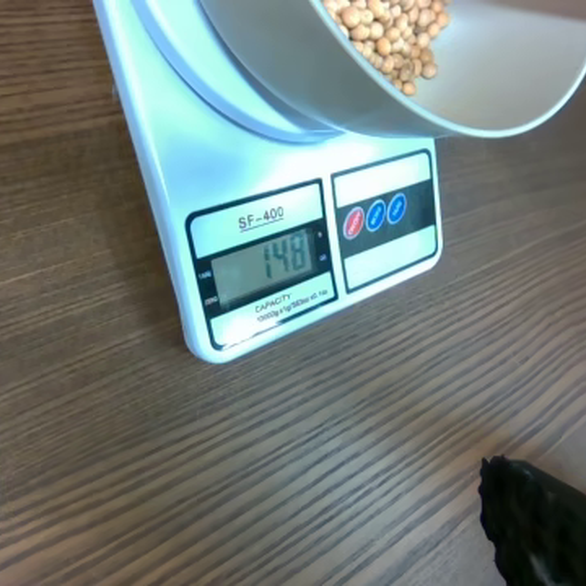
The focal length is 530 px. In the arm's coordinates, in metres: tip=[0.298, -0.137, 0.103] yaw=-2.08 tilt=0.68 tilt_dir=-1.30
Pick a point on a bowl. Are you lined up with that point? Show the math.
Bowl: at (515, 48)
Spot straight below the gripper: (89, 382)
Gap right in the picture ~ 0.140 m
Gap up in the picture ~ 0.129 m
Picture right, in the arm's axes = (cos(yaw), sin(yaw)) = (cos(-2.08), sin(-2.08)) = (-0.487, -0.873)
Picture up, in the arm's axes = (-sin(yaw), cos(yaw)) = (0.873, -0.487)
Move = gap right * picture right + gap up * picture up = 0.140 * (-0.487, -0.873) + 0.129 * (0.873, -0.487) = (0.044, -0.185) m
Goal = tip + move = (0.298, -0.137) + (0.044, -0.185) = (0.342, -0.322) m
Distance to move = sqrt(0.044**2 + (-0.185)**2) = 0.190 m
Lined up (within 0.02 m)? 0.190 >= 0.02, so no
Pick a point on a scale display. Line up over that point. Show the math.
Scale display: at (266, 266)
Spot straight below the gripper: (89, 382)
Gap right in the picture ~ 0.065 m
Gap up in the picture ~ 0.045 m
Picture right, in the arm's axes = (cos(yaw), sin(yaw)) = (cos(-2.08), sin(-2.08)) = (-0.487, -0.873)
Picture up, in the arm's axes = (-sin(yaw), cos(yaw)) = (0.873, -0.487)
Move = gap right * picture right + gap up * picture up = 0.065 * (-0.487, -0.873) + 0.045 * (0.873, -0.487) = (0.008, -0.079) m
Goal = tip + move = (0.298, -0.137) + (0.008, -0.079) = (0.306, -0.216) m
Distance to move = sqrt(0.008**2 + (-0.079)**2) = 0.079 m
Lined up before the move (within 0.02 m)? 0.079 >= 0.02, so no
